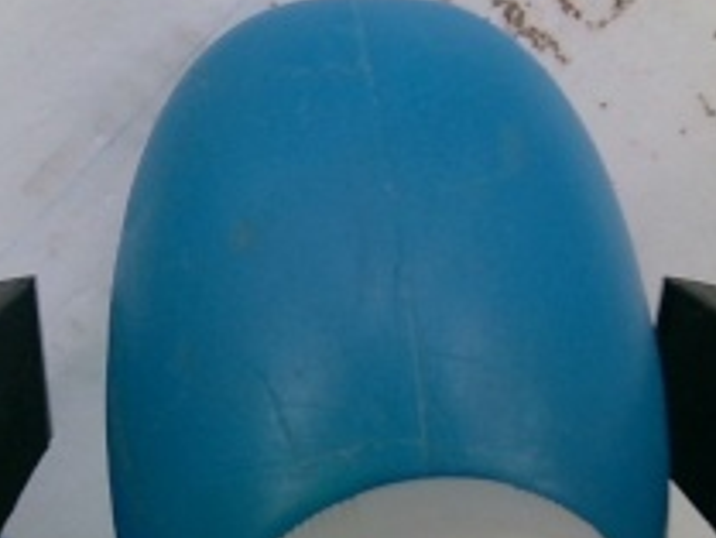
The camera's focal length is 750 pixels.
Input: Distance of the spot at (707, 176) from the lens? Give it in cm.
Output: 24 cm.
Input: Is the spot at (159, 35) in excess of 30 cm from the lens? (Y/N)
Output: N
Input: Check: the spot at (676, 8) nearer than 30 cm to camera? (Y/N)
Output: Y
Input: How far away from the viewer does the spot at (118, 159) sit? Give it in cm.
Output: I'd estimate 21 cm.
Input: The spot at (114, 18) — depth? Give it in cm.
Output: Roughly 20 cm.
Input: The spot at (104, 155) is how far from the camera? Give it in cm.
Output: Maybe 21 cm.
